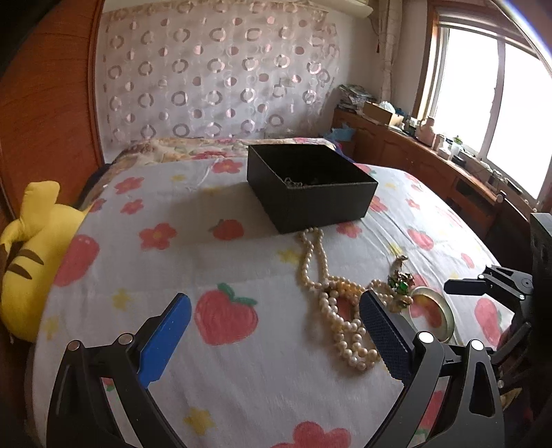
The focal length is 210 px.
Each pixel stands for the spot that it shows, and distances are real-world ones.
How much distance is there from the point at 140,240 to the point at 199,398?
0.167 meters

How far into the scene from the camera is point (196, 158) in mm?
1011

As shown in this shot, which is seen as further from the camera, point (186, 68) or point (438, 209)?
point (186, 68)

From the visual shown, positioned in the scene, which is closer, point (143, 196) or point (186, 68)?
point (143, 196)

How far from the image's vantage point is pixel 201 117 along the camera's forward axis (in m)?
1.676

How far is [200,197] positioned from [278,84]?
1.966 metres

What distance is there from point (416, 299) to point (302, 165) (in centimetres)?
24.9

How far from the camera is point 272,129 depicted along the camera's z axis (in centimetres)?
197.2

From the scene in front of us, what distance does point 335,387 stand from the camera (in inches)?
4.52

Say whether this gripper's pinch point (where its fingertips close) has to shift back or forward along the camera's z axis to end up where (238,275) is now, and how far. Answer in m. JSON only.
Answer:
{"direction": "forward", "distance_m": 0.051}

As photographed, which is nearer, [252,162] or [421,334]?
[421,334]

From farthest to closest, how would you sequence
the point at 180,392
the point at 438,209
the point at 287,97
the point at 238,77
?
the point at 287,97 → the point at 238,77 → the point at 438,209 → the point at 180,392

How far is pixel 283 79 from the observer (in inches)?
64.05

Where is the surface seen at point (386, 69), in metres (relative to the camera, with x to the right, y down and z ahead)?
(1.099, -1.644, 1.410)

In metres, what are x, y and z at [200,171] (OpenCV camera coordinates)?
(-0.123, -0.104, 0.322)

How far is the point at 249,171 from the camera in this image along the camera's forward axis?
28.5cm

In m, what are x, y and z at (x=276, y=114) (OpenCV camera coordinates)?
(0.012, -1.193, 1.866)

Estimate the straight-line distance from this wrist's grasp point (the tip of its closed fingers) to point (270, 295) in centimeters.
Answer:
4.2

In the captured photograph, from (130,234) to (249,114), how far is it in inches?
78.05

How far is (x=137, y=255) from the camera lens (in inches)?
7.05

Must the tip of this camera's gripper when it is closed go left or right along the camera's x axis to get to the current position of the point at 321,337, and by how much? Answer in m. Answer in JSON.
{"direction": "right", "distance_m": 0.035}

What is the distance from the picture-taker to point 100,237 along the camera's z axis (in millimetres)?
186

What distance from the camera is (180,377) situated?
0.352 ft

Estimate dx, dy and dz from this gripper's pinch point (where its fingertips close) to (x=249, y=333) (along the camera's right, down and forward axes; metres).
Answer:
(-0.019, 0.037, 0.012)

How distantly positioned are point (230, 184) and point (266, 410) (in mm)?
276

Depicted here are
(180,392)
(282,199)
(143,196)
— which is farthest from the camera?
(143,196)

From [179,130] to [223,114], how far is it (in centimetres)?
44.1
